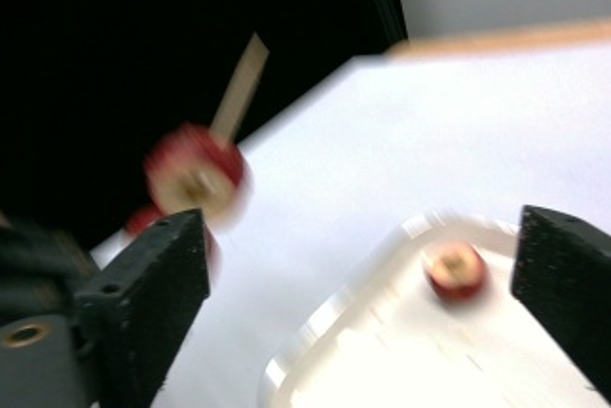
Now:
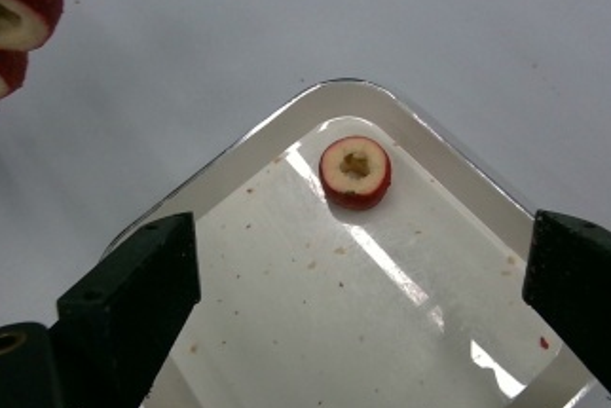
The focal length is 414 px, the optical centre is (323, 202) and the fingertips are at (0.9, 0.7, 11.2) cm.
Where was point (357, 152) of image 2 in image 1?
[452, 255]
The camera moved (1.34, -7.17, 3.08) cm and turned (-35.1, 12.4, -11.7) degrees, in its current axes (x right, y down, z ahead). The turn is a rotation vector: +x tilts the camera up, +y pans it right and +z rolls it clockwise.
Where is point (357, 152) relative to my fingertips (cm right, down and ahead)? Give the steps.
In image 1: (452, 255)
Lens distortion: small
With the camera's turn undone = (452, 255) rotated by (35.1, -12.4, 11.7) degrees = (378, 7)
Shift in y = 7 - 152 = -145 px
Pixels from centre = 7 - 202 = -195 px
Depth = (focal length * move down - pixels from centre * move ahead) / shift = (414 * (-7.17) - (-195) * 3.08) / (-145) = (-2968.38 - (-600.6)) / (-145) = -2367.78 / (-145) = 16.3 cm
Right of the camera = (x - centre x) * depth / focal length = (357 - 323) * 16.3 / 414 = 1.3 cm
Down from the camera = (y - centre y) * depth / focal length = (152 - 202) * 16.3 / 414 = -2.0 cm
Offset = (right, down, depth) - fingertips = (1.3, -2.0, 16.3) - (0.9, 0.7, 11.2) = (0.4, -2.7, 5.1) cm
Between the fingers? no
